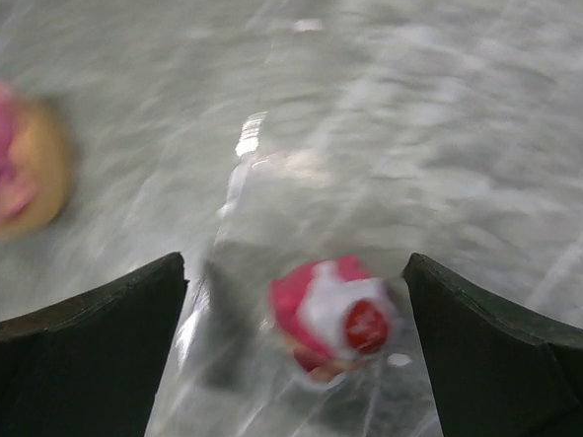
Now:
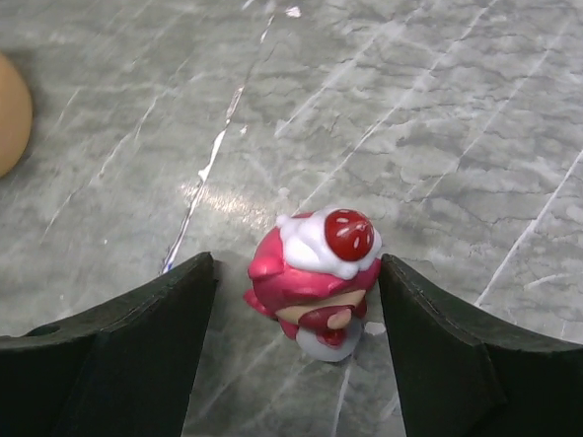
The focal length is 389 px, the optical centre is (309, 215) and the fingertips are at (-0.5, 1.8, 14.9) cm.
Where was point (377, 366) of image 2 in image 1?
[402, 396]
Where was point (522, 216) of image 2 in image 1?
[561, 239]
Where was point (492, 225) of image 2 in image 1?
[527, 251]
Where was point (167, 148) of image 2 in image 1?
[190, 185]
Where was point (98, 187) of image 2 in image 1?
[131, 229]
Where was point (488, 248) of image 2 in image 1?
[522, 277]
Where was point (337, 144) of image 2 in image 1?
[357, 171]
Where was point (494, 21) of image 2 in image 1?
[534, 5]
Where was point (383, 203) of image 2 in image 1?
[405, 232]
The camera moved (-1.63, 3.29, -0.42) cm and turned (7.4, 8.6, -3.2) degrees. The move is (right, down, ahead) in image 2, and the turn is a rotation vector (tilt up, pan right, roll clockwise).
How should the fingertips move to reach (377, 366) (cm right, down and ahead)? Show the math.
In image 1: (402, 396)
Lens distortion: small
With the camera's turn undone = (402, 396) rotated by (-7.4, -8.6, 3.2) degrees = (334, 460)
Shift in y = 460 − 366 = 94 px
Pixels from centre = 460 − 215 = 245 px
Depth = (focal length × move down − pixels from centre × move ahead) ÷ shift = (389 × 3.29 − 245 × (-0.42)) ÷ 94 = (1279.81 − (-102.9)) ÷ 94 = 1382.71 ÷ 94 = 14.7 cm
Right of the camera = (x − centre x) × depth ÷ focal length = (377 − 309) × 14.7 ÷ 389 = 2.6 cm
Down from the camera = (y − centre y) × depth ÷ focal length = (366 − 215) × 14.7 ÷ 389 = 5.7 cm
From the fingertips = (right, down, depth) − fingertips = (2.6, 5.7, 14.7) − (-0.5, 1.8, 14.9) = (3.1, 3.9, -0.2) cm
Between the fingers? no
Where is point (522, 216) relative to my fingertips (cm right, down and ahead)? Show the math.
In image 1: (561, 239)
Lens distortion: small
With the camera's turn undone = (561, 239) rotated by (-7.4, -8.6, 3.2) degrees = (486, 298)
Shift in y = 298 − 216 = 82 px
Pixels from centre = 298 − 215 = 83 px
Depth = (focal length × move down − pixels from centre × move ahead) ÷ shift = (389 × 3.29 − 83 × (-0.42)) ÷ 82 = (1279.81 − (-34.86)) ÷ 82 = 1314.67 ÷ 82 = 16.0 cm
Right of the camera = (x − centre x) × depth ÷ focal length = (522 − 309) × 16.0 ÷ 389 = 8.8 cm
Down from the camera = (y − centre y) × depth ÷ focal length = (216 − 215) × 16.0 ÷ 389 = 0.0 cm
From the fingertips = (right, down, depth) − fingertips = (8.8, 0.0, 16.0) − (-0.5, 1.8, 14.9) = (9.3, -1.8, 1.1) cm
Between the fingers? no
